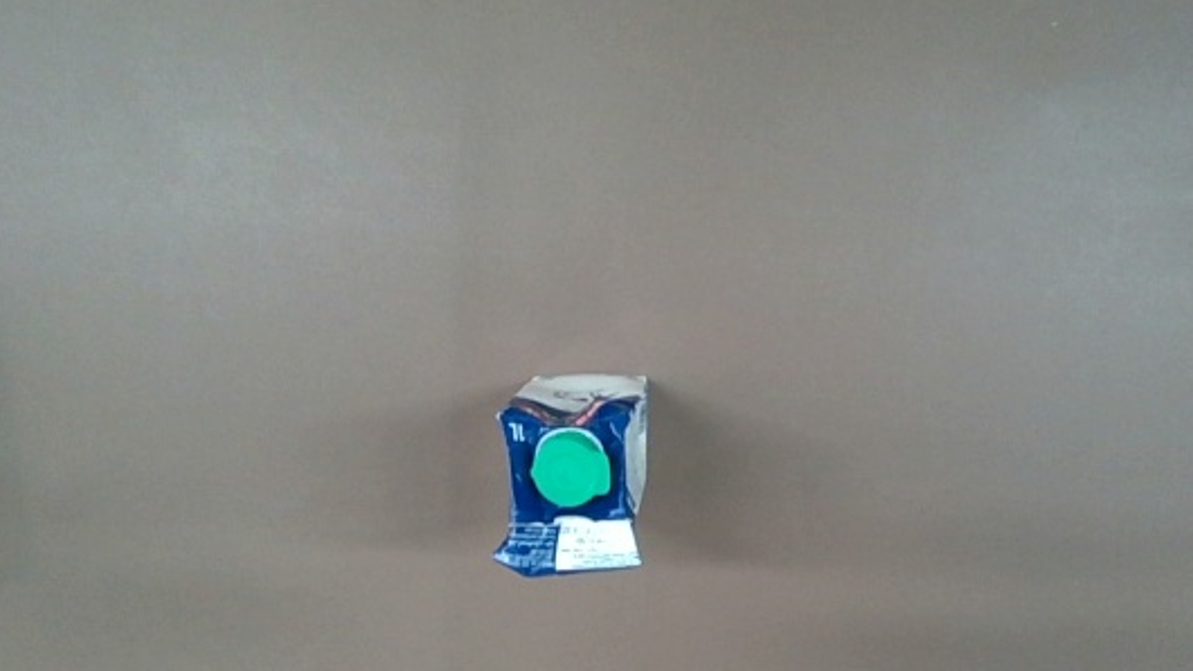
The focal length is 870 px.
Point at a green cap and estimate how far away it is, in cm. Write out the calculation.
Position in the image: (570, 473)
Edge pixels: (553, 430), (585, 500)
Apparent size = √((585 - 553)² + (500 - 430)²) = 77 px
True size ≈ 3.4 cm
Depth = focal length × true size / apparent size = 870 × 3.4 / 77 = 38.4 cm
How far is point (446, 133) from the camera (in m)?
0.539
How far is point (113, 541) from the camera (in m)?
0.596
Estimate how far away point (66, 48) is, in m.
0.534
